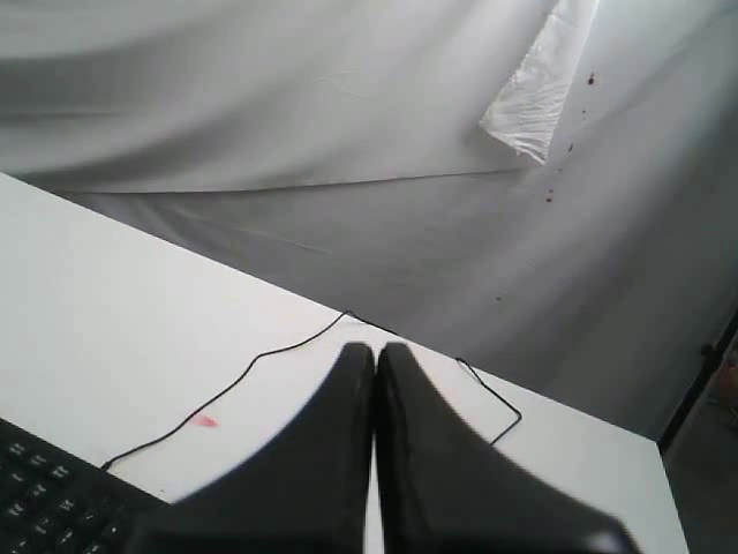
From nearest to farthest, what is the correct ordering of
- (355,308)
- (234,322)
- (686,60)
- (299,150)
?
(234,322)
(686,60)
(299,150)
(355,308)

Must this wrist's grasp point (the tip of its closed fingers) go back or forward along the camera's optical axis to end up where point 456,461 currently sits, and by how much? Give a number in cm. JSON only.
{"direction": "back", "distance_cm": 4.9}

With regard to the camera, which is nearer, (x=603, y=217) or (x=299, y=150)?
(x=603, y=217)

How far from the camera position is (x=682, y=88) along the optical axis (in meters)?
1.076

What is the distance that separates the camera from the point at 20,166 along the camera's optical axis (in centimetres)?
139.3

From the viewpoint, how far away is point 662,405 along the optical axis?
1264mm

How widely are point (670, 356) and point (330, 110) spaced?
89.7 centimetres

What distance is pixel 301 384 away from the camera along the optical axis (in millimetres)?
620

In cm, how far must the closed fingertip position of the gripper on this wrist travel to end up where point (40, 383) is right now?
49.5

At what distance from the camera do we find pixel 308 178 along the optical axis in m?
1.274

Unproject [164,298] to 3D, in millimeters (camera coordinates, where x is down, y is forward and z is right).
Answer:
(54, 697, -249)

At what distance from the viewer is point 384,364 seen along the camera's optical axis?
0.104 meters

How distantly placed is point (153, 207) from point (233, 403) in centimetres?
94.7

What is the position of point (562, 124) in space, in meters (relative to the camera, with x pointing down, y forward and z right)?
(-0.258, 1.134, 0.385)

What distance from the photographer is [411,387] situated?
9.4 cm

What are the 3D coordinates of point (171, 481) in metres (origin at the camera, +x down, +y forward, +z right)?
(0.182, 0.459, -0.158)

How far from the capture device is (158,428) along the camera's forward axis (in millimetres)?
506

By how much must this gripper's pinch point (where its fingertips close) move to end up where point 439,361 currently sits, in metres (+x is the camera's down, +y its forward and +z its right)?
(0.107, 0.622, 0.092)

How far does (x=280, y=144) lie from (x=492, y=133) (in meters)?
0.462

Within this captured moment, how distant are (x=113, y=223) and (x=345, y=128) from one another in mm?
546

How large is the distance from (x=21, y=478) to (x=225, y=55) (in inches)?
39.44

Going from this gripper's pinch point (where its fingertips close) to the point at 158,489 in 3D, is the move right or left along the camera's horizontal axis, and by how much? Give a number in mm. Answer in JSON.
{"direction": "left", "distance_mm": 166}

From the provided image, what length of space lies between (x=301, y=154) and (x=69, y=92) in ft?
1.808

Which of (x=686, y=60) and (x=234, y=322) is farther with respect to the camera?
(x=686, y=60)

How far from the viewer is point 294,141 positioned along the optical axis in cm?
125.1

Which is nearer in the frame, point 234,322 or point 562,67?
point 234,322

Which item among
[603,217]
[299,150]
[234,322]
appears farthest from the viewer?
[299,150]
